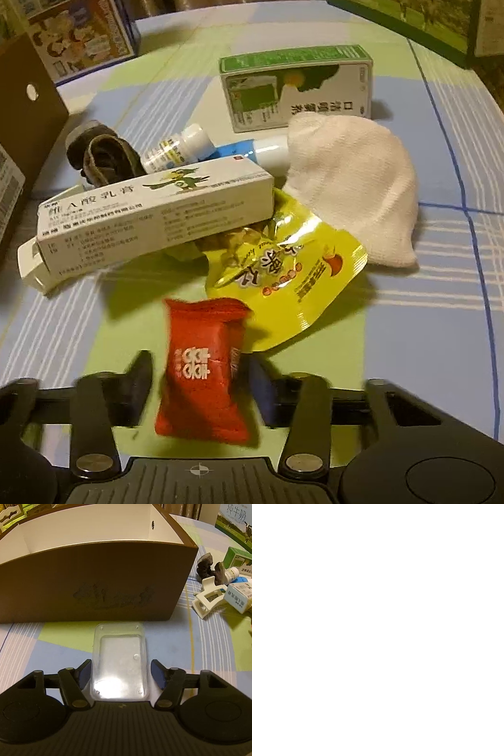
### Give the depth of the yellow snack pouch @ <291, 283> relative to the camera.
Approx. 180 millimeters.

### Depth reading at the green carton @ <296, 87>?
Approx. 247 millimeters.

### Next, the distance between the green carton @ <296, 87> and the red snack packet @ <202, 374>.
Approx. 210 millimeters.

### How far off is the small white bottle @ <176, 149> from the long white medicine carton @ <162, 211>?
Approx. 71 millimeters.

